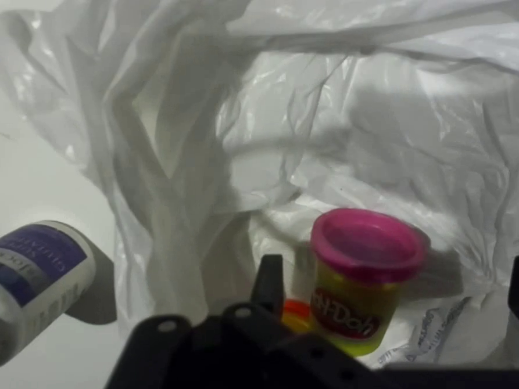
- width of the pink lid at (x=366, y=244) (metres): 0.05
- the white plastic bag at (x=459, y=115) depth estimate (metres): 0.19
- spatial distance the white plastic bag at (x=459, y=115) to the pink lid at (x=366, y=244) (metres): 0.07
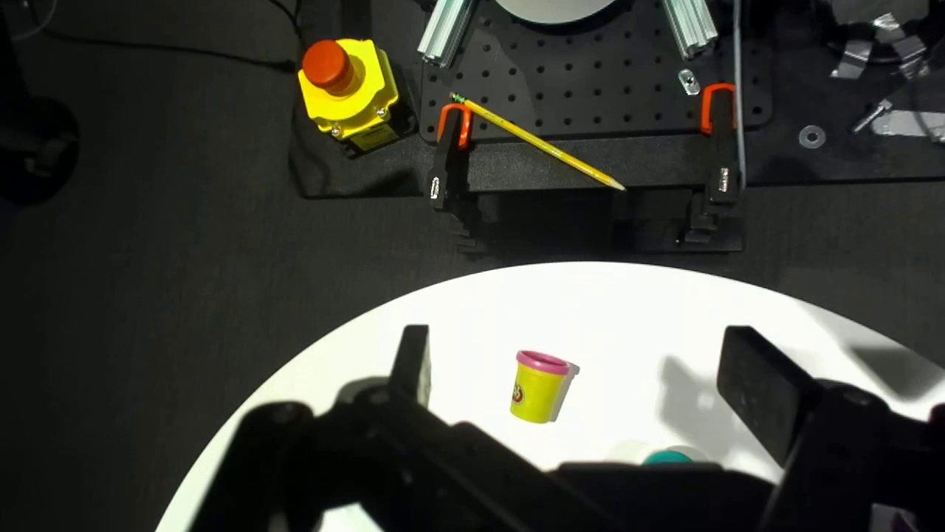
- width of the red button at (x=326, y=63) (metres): 0.05
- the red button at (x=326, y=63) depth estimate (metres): 0.47
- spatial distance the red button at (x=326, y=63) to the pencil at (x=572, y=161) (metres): 0.23
